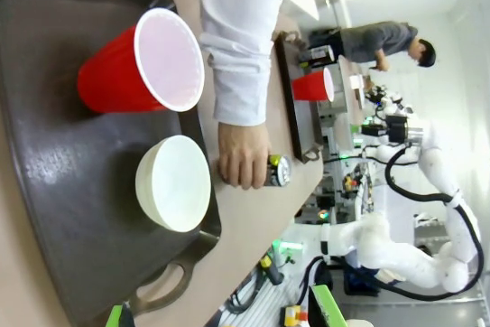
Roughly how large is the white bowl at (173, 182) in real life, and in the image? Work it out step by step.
True size ~ 10.5 cm
Edge pixels: (173, 135), (173, 230)
Size in pixels = 230 - 135 = 95 px
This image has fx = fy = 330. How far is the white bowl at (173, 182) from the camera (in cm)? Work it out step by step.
Distance = focal length * true size / size in pixels = 330 * 10.5 / 95 = 36.5 cm
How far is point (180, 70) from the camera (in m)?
0.327
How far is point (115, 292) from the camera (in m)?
0.347
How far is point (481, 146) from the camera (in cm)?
318.9
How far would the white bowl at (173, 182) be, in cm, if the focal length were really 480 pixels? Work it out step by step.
Distance = focal length * true size / size in pixels = 480 * 10.5 / 95 = 53.1 cm
